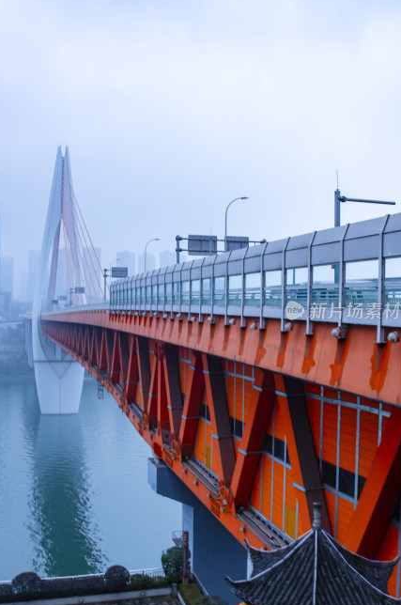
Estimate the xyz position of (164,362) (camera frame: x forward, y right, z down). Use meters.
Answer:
(18.97, -1.19, 1.99)

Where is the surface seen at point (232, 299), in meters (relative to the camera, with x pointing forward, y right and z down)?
(11.99, 0.67, -0.07)

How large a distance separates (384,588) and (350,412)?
8.51ft

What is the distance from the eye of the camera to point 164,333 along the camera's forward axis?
16.8m

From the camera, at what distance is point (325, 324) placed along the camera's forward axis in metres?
8.17

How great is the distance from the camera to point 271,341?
9.67 metres

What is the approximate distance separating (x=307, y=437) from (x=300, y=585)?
278 cm

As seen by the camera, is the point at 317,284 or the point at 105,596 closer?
the point at 317,284

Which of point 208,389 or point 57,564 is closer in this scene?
point 208,389

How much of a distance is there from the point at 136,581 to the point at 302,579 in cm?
1318

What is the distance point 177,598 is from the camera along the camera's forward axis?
19011 millimetres

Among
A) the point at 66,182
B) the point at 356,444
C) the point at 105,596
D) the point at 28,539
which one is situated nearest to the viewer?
the point at 356,444

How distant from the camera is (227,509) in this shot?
13.4m

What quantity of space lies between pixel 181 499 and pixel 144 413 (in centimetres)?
351

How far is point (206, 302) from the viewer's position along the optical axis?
45.1ft

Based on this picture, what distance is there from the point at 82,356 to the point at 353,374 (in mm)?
37787

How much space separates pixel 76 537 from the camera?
31.6 metres

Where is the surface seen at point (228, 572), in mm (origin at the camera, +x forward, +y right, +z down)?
(21823, 1079, 10367)

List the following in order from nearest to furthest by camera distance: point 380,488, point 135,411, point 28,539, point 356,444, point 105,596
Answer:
point 380,488 < point 356,444 < point 105,596 < point 135,411 < point 28,539

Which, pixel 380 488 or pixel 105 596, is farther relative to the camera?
pixel 105 596

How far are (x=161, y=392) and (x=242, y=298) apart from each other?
398 inches

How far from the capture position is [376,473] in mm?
7984

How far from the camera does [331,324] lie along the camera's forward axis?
315 inches
